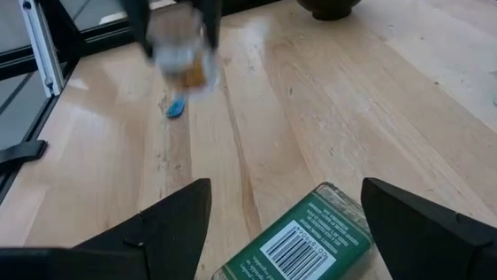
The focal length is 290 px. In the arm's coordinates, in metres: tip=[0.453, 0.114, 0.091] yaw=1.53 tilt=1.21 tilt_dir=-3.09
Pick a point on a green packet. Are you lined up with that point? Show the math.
Green packet: pixel (306, 259)
Going straight down, the gripper lands at: (301, 244)
Gap right in the image: about 0.002 m
Gap up in the image: about -0.007 m
Image right, in the arm's axes = (cos(yaw), sin(yaw)) = (cos(1.53), sin(1.53)) = (0.041, 0.999)
Image up, in the arm's axes = (-sin(yaw), cos(yaw)) = (-0.999, 0.041)
Move = gap right * image right + gap up * image up = 0.002 * (0.041, 0.999) + (-0.007) * (-0.999, 0.041) = (0.007, 0.002) m
Target = tip + move = (0.453, 0.114) + (0.007, 0.002) = (0.460, 0.116) m
Length of the move = sqrt(0.007^2 + 0.002^2) = 0.007 m
Lined up (within 0.02 m)? 0.007 < 0.02, so yes
